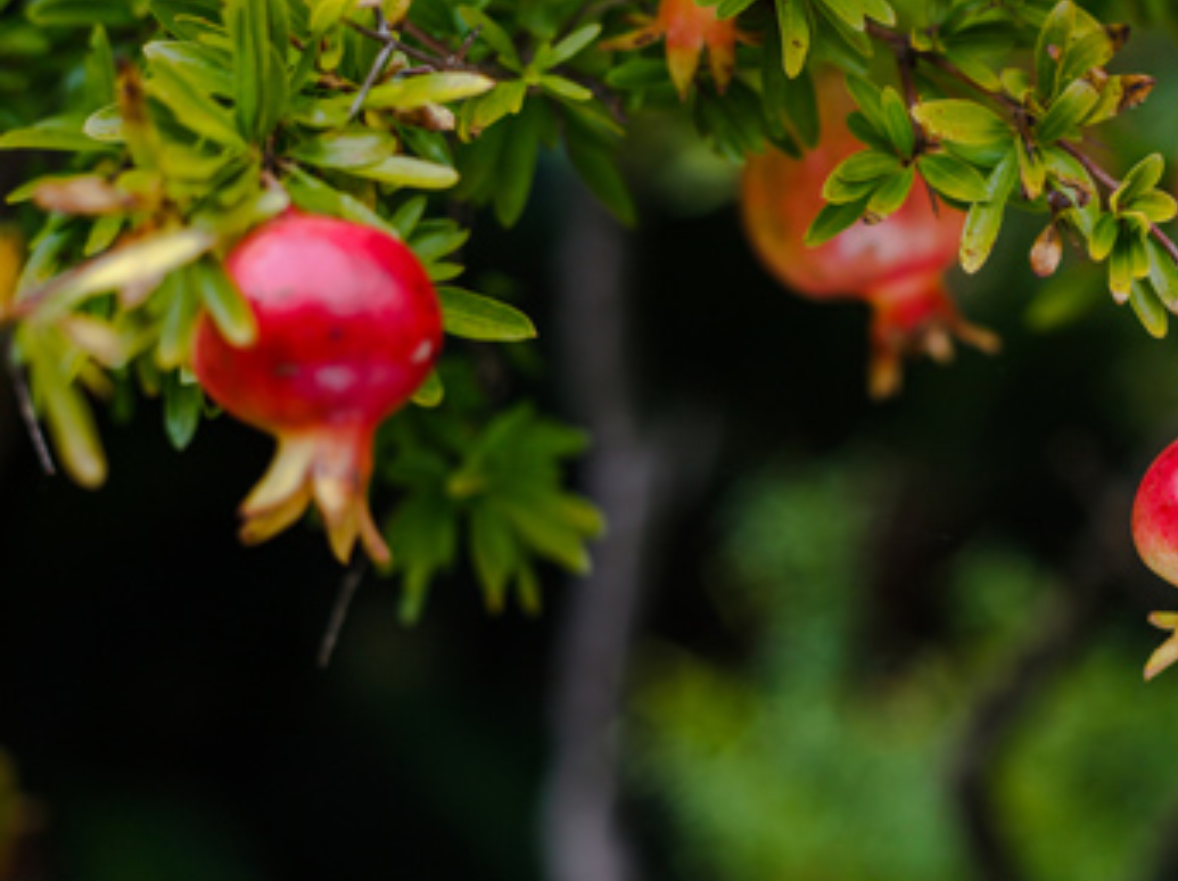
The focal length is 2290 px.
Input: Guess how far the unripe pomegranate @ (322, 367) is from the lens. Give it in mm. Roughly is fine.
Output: 439 millimeters
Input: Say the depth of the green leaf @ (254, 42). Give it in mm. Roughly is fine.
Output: 476 millimeters
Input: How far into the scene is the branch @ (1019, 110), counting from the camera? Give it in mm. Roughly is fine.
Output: 534 millimeters
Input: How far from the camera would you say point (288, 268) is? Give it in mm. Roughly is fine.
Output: 438 millimeters
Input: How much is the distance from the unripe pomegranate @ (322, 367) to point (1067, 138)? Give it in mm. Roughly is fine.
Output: 186 millimeters
